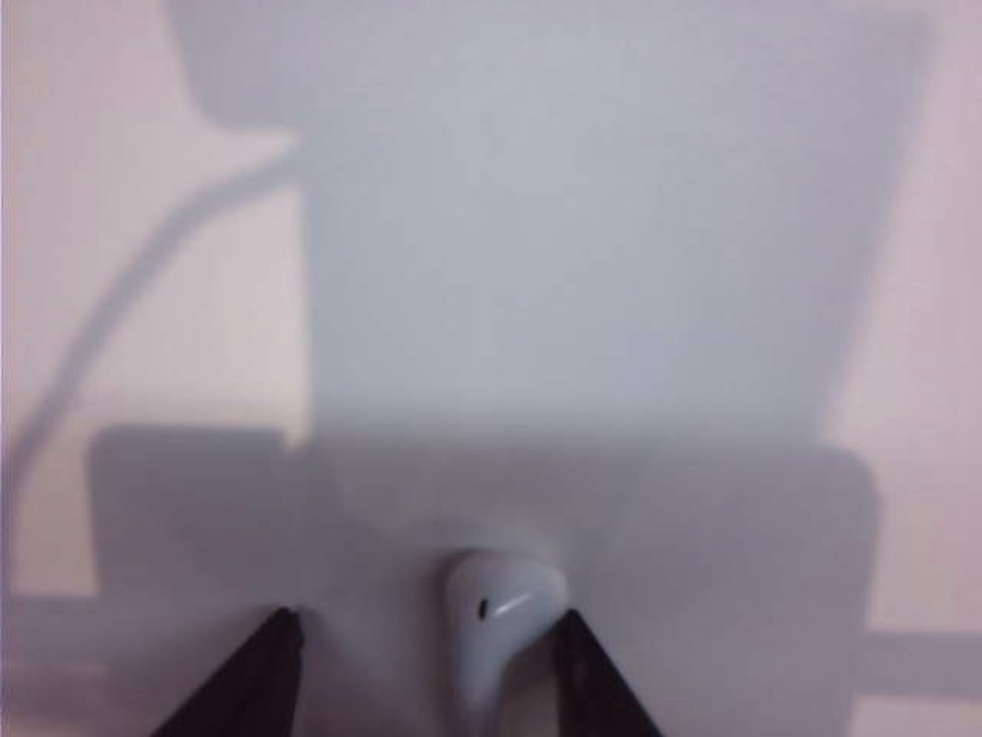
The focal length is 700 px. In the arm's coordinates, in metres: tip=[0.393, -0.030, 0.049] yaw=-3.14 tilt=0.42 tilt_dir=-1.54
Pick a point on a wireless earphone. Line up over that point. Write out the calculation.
Wireless earphone: at (499, 616)
Where the gripper would land: (437, 625)
Error right in the picture ≈ 0.009 m
Error up in the picture ≈ 0.004 m
Picture right, in the arm's axes = (cos(yaw), sin(yaw)) = (cos(-3.14), sin(-3.14)) = (-1.000, -0.002)
Picture up, in the arm's axes = (-sin(yaw), cos(yaw)) = (0.002, -1.000)
Move = error right × picture right + error up × picture up = 0.009 × (-1.000, -0.002) + 0.004 × (0.002, -1.000) = (-0.009, -0.004) m
New position = tip + move = (0.393, -0.030) + (-0.009, -0.004) = (0.384, -0.034) m
Length of the move = √((-0.009)² + (-0.004)²) = 0.010 m
Lined up before the move (within 0.02 m)? 0.010 < 0.02, so yes
